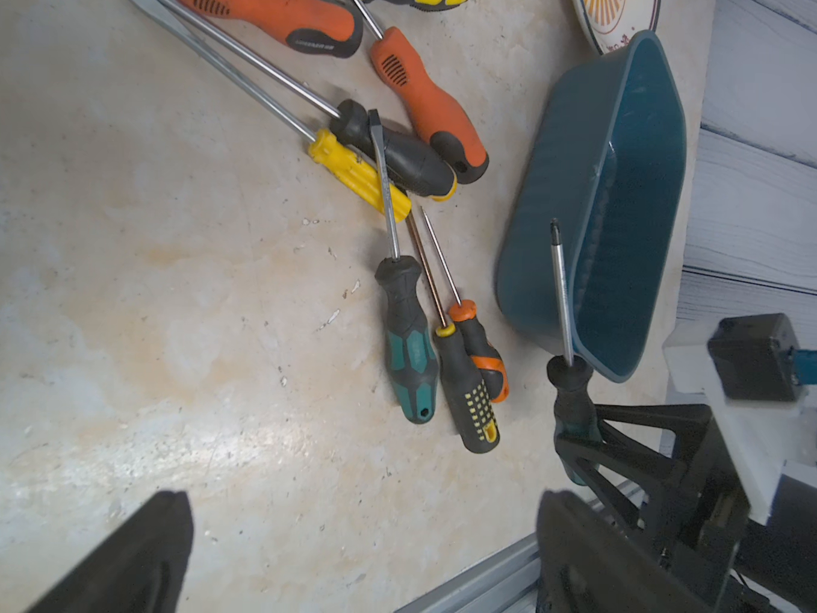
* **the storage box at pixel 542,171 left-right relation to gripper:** right
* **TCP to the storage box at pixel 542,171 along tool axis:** 23.8 cm
